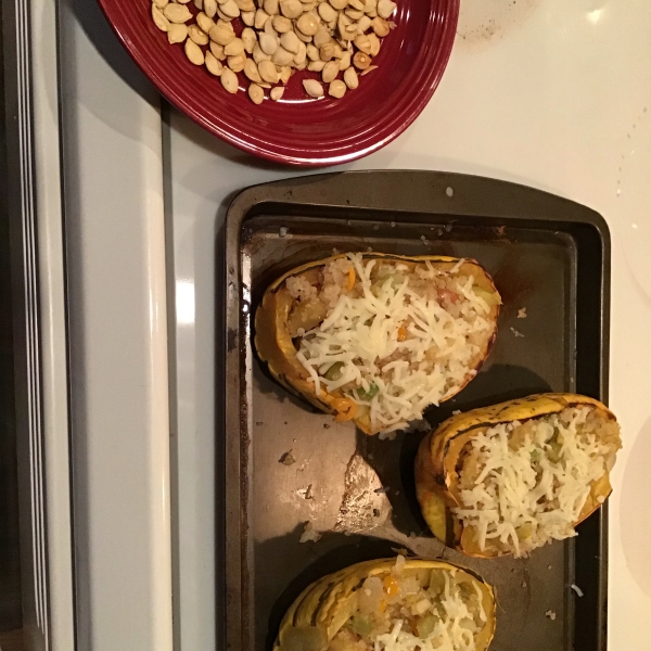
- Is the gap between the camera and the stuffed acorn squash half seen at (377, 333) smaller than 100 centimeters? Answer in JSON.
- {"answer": true}
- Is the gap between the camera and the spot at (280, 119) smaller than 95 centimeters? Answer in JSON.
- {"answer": true}
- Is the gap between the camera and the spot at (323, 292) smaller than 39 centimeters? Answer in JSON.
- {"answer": false}
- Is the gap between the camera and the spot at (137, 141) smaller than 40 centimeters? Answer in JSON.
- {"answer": false}
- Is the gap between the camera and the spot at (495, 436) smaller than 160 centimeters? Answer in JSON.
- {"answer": true}
